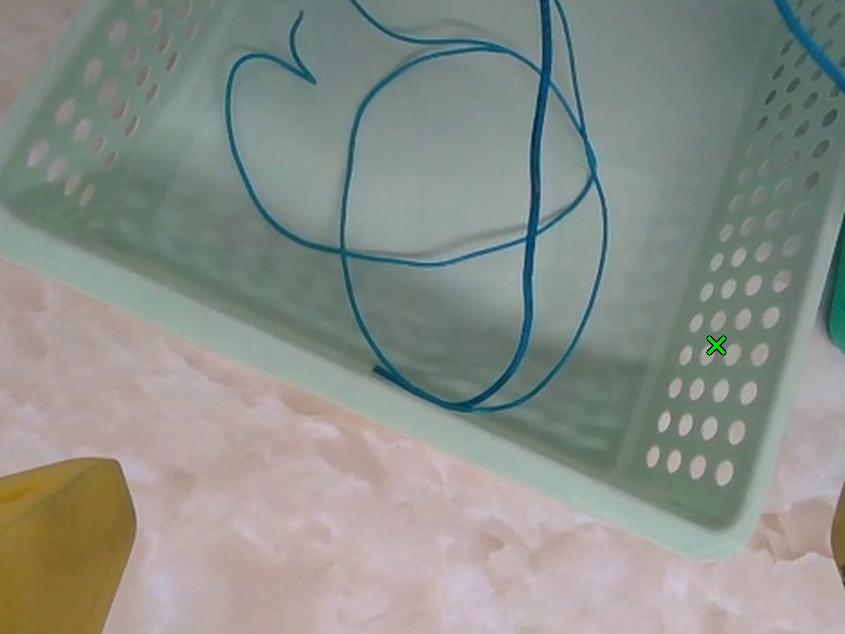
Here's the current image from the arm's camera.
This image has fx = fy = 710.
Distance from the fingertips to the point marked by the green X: 8.3 inches.
